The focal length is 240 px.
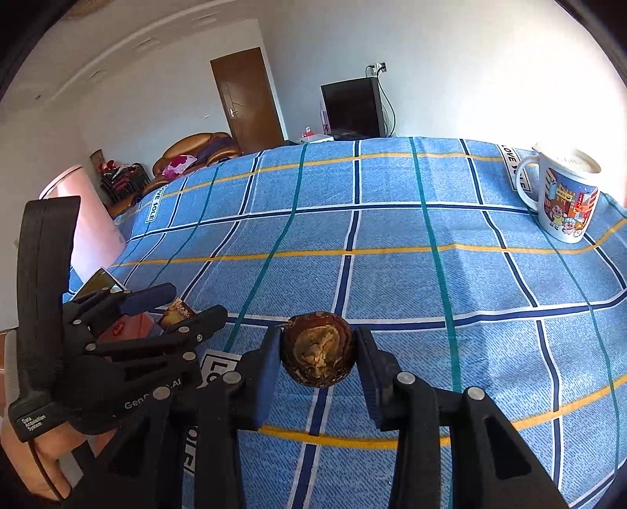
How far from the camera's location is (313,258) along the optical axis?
22.2cm

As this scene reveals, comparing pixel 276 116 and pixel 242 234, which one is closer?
pixel 242 234

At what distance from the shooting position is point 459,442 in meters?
0.05

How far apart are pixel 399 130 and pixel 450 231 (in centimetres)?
147.3

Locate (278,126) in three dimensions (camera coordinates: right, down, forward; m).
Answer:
(-0.690, -2.628, 3.826)

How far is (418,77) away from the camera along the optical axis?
0.92 m

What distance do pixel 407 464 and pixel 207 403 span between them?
2.42 inches

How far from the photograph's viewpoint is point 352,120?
4.938ft

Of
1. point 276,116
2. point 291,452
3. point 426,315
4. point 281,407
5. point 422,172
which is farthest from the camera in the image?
point 276,116

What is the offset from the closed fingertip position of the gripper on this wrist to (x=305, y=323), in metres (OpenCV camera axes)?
(-0.006, -0.011, -0.017)

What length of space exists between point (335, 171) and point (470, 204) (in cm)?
17.7

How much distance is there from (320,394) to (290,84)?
146.56 inches

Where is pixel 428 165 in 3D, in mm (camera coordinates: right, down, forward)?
(142, -133, 263)

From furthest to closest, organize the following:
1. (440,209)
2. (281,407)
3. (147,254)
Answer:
(147,254) > (440,209) > (281,407)

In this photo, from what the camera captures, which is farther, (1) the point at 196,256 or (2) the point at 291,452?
(1) the point at 196,256

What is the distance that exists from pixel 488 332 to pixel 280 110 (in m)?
4.61

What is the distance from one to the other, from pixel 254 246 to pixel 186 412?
212 mm

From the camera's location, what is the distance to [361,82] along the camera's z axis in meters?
1.15

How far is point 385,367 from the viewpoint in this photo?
8.5cm

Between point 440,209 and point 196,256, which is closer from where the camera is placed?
point 440,209

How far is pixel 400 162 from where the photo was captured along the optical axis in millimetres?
275

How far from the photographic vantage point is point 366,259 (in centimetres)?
20.7

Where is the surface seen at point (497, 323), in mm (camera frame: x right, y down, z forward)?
(124, 37, 127)

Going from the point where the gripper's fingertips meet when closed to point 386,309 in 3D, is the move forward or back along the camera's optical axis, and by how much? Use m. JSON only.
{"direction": "forward", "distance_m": 0.035}

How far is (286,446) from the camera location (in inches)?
4.23

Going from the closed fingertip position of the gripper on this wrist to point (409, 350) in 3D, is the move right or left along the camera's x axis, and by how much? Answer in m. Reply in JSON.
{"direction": "right", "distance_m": 0.057}

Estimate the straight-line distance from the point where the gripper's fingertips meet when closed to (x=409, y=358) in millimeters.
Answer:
58
